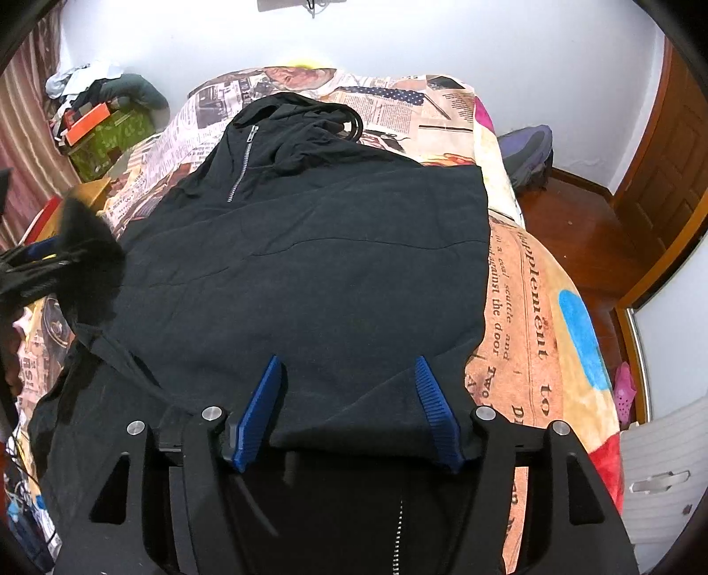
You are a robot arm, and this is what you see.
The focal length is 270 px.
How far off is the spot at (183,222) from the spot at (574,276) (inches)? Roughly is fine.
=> 52
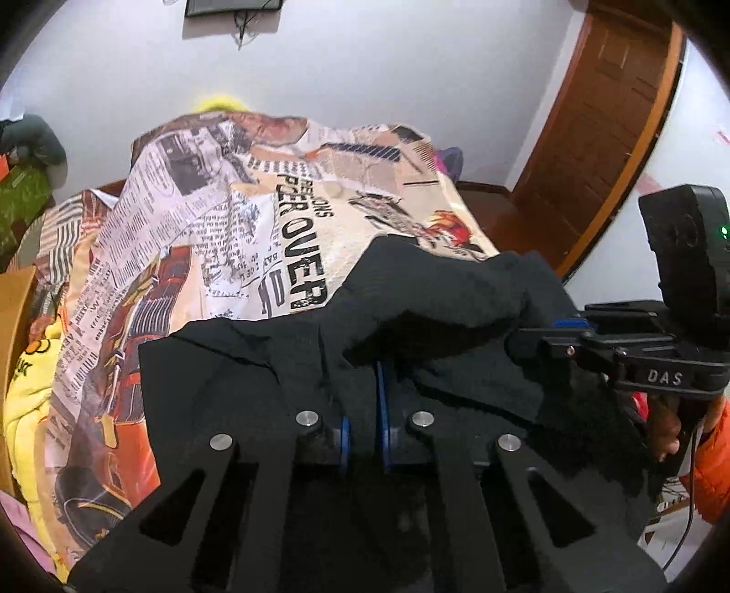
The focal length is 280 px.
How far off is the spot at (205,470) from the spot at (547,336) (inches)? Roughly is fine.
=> 7
